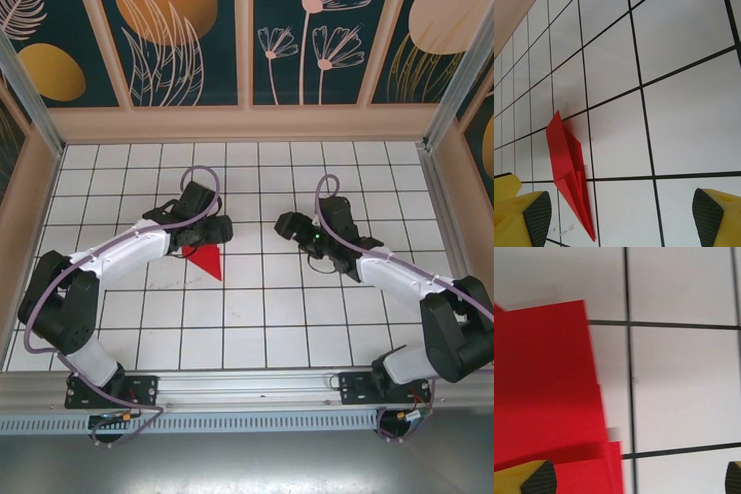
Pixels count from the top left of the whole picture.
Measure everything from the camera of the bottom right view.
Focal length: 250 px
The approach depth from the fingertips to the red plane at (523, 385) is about 0.08 m.
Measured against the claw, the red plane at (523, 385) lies left.
